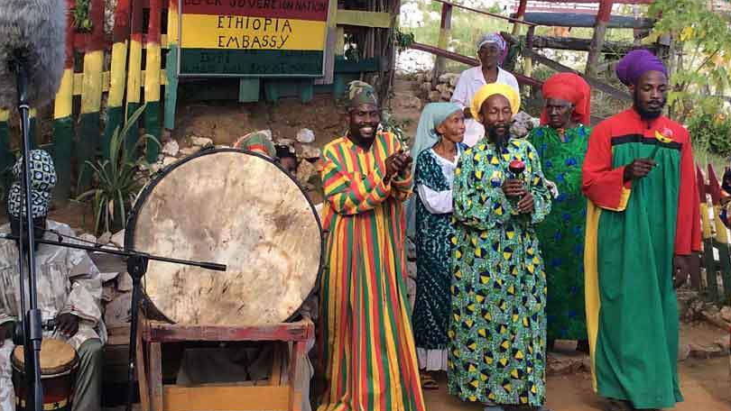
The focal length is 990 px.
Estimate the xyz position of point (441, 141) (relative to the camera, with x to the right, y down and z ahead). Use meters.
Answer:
(0.45, -0.38, 5.95)

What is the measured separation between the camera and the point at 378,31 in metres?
9.17

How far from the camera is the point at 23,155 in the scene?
337cm

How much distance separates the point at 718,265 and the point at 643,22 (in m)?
7.22

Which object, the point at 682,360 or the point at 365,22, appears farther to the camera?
the point at 365,22

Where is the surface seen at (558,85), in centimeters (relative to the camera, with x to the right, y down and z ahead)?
(125, -78, 650)

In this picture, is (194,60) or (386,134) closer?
(386,134)

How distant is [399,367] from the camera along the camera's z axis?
5.76 m

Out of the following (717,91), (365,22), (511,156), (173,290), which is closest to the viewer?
(173,290)

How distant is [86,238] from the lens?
247 inches

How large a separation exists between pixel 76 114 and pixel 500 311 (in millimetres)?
3496

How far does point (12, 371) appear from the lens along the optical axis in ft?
15.5

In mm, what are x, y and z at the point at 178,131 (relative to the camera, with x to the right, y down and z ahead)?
(-1486, -591, 7865)

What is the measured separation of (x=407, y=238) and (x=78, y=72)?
2.66 m

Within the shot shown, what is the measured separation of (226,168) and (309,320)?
0.80 m

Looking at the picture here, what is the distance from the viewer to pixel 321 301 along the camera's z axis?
5.90 metres

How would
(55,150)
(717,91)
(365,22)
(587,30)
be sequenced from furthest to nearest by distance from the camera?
(587,30)
(717,91)
(365,22)
(55,150)

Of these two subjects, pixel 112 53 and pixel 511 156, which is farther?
pixel 112 53

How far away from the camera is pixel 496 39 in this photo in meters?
7.39

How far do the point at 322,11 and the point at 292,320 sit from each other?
4.32 metres

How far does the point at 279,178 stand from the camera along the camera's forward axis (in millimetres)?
4581

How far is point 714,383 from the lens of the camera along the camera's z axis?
6693 mm

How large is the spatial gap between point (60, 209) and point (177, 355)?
1.99 meters
